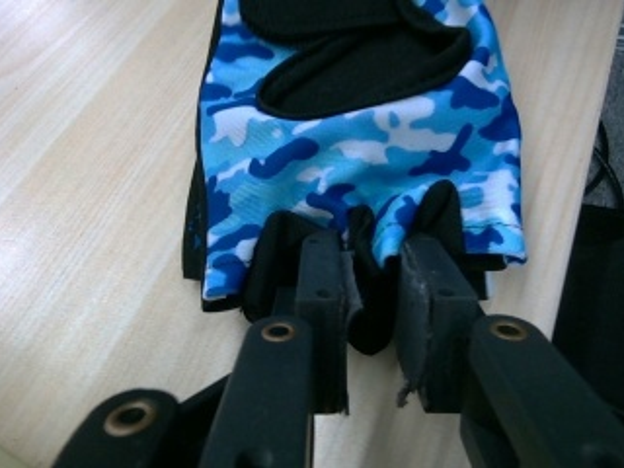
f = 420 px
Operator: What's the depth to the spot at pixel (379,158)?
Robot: 115 mm
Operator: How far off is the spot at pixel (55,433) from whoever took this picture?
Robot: 118 mm
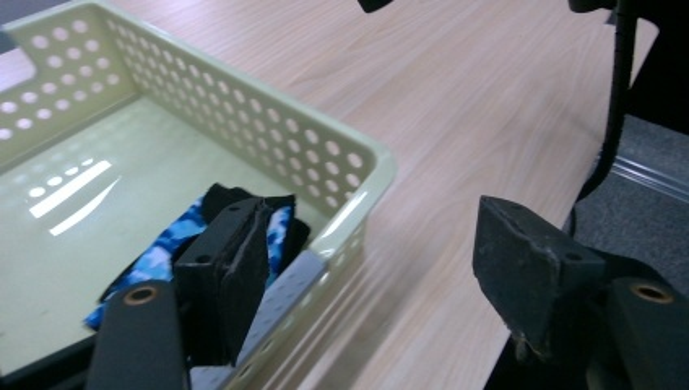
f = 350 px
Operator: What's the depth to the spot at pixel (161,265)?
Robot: 196 mm
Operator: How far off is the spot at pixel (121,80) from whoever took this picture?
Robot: 314 mm
